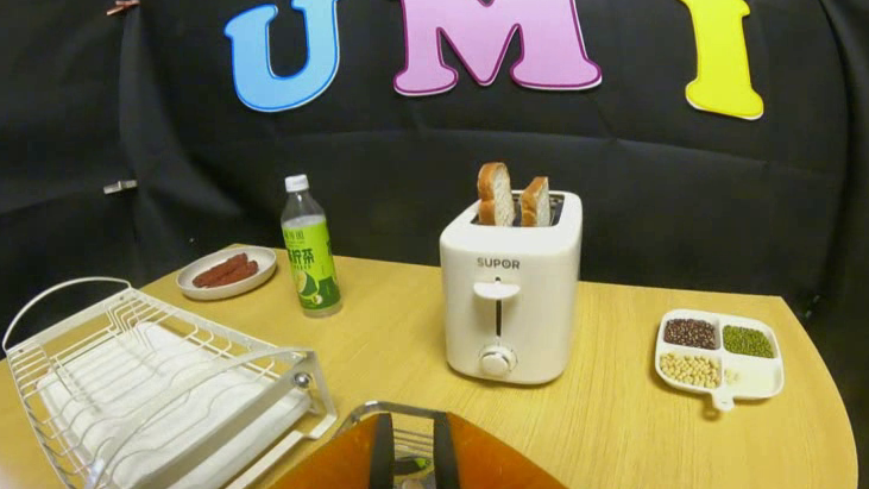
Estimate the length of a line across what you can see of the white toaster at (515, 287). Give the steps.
Real span: about 11.1 cm
Edges: (444, 287), (575, 287)
Span in pixels = 575 - 444 = 131 px
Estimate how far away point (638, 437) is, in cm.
25.5
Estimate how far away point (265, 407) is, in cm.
25.6
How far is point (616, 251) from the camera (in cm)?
58.7
